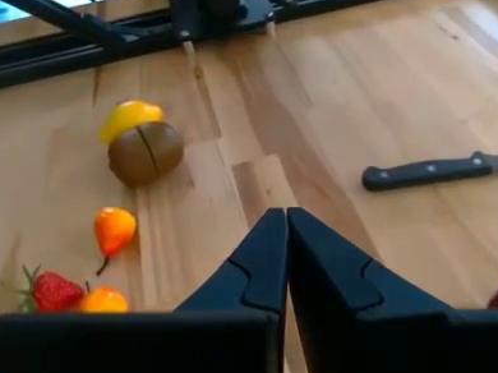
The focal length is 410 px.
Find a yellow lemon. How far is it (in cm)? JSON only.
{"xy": [134, 113], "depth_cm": 38.6}
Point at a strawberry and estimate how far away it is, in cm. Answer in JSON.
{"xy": [55, 295], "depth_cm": 28.7}
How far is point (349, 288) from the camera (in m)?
0.06
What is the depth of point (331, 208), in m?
0.34
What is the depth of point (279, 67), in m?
0.48
